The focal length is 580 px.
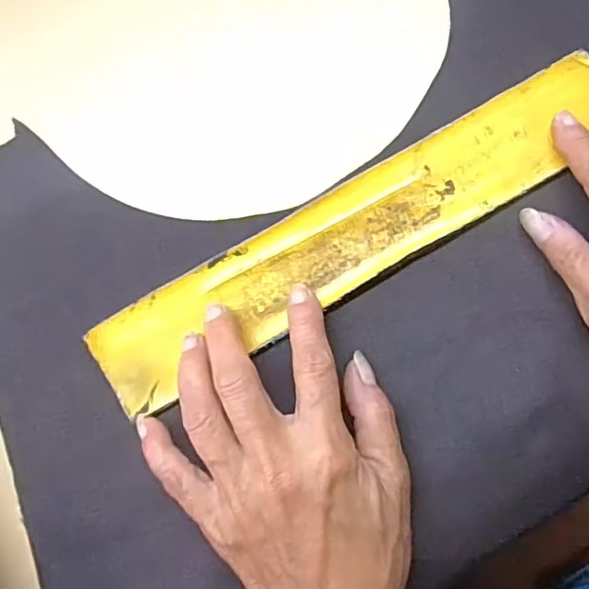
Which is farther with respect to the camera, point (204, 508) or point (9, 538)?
point (9, 538)

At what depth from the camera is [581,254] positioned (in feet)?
0.811

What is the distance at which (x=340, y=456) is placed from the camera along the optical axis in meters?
0.230

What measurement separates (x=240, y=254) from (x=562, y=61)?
7.31 inches

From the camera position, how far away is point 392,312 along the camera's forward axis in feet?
0.886

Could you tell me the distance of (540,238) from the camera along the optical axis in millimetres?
258

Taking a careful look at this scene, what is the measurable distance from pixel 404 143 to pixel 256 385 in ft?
0.439

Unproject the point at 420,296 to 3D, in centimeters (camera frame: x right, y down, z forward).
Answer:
(6.1, 0.0, 26.9)

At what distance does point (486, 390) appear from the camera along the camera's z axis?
265 millimetres

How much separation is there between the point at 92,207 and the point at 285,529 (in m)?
0.170

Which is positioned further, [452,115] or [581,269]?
[452,115]

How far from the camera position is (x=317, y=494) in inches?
8.95

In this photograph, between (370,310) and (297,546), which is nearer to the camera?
(297,546)

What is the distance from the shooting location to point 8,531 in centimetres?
27.3

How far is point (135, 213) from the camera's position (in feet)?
0.937

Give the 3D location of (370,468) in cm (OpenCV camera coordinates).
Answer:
(3.3, 7.0, 24.2)

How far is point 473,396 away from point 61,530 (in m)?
0.195

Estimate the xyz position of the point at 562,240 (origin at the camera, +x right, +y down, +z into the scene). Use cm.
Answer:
(12.3, -2.5, 25.1)

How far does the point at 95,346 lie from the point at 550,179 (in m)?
0.224

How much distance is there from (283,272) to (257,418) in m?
0.071

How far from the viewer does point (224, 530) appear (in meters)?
0.240
